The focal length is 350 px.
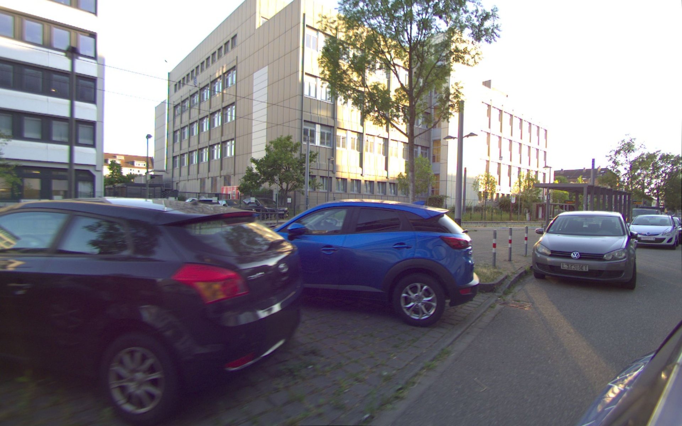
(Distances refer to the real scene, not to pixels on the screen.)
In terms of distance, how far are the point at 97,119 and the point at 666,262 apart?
108 ft

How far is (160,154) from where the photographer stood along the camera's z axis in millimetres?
73710

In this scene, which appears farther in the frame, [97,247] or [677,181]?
[677,181]

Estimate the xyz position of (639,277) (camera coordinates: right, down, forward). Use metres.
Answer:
(6.67, 1.45, 7.77)

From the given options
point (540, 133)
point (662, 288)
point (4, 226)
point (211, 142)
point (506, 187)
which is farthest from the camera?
point (540, 133)

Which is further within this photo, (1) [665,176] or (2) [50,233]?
(1) [665,176]

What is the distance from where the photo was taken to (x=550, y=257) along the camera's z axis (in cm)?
711

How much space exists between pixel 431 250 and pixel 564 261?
4198mm

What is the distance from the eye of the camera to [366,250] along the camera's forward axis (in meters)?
4.56

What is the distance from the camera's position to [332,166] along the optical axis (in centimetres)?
3784

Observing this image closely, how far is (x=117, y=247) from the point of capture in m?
2.56

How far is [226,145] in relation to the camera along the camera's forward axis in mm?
48775

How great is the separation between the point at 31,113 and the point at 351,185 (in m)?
28.1

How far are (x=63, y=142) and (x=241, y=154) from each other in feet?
68.1

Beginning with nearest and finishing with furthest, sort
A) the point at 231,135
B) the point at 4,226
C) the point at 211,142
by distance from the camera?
the point at 4,226 → the point at 231,135 → the point at 211,142

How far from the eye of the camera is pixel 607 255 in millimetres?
6548

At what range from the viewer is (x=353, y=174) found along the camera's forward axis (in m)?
39.9

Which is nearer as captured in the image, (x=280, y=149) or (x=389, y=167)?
(x=280, y=149)

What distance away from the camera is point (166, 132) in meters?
69.3

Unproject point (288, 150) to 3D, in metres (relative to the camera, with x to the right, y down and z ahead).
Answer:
(-4.33, -5.17, 32.28)

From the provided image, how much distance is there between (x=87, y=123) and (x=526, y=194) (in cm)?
5553

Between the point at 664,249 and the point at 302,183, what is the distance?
23.4m

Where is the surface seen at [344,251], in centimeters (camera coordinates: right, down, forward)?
(10, 54, 463)
